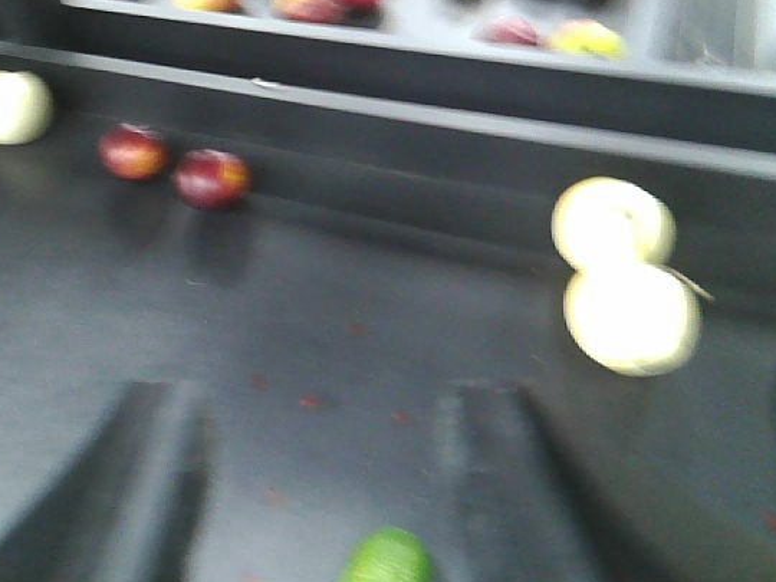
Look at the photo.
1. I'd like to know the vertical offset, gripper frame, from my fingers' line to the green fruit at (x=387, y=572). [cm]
down 26.6 centimetres
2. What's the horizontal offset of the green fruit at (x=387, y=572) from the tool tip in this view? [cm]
right 4.2 centimetres
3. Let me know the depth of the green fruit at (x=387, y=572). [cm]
42.4 centimetres
